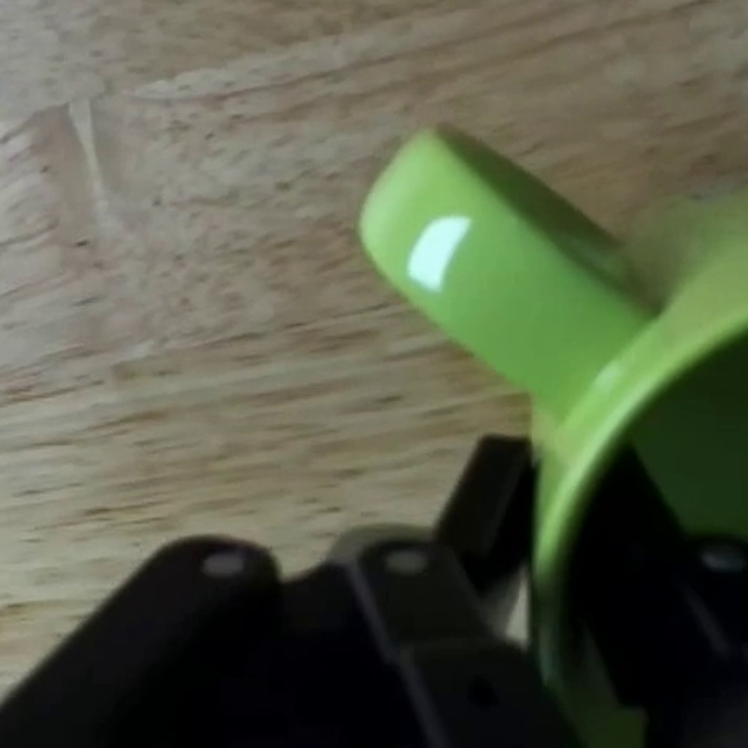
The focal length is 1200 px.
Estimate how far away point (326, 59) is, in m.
0.22
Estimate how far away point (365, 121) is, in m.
0.22
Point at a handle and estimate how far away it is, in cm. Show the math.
Position in the image: (486, 251)
Endpoints: (386, 171), (614, 354)
Size in pixels = √((614 - 386)² + (354 - 171)²) = 292 px
Real size ≈ 3.6 cm
Depth = focal length × real size / size in pixels = 1200 × 3.6 / 292 = 14.8 cm
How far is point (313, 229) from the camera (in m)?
0.23
